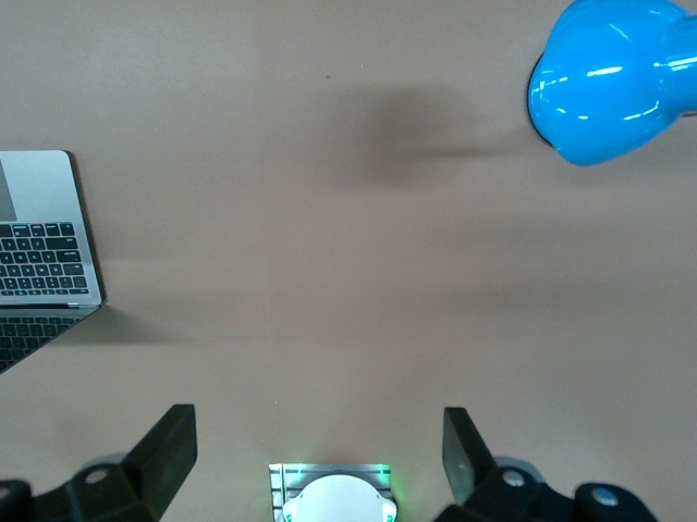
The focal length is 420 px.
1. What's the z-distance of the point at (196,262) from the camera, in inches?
Somewhere near 22.5 in.
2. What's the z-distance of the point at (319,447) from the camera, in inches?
Somewhere near 26.3 in.
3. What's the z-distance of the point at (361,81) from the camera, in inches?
Somewhere near 19.8 in.
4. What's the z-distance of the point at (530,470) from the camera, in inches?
Somewhere near 27.0 in.
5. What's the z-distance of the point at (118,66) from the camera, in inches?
Somewhere near 19.5 in.
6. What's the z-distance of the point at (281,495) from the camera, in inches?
Somewhere near 27.6 in.
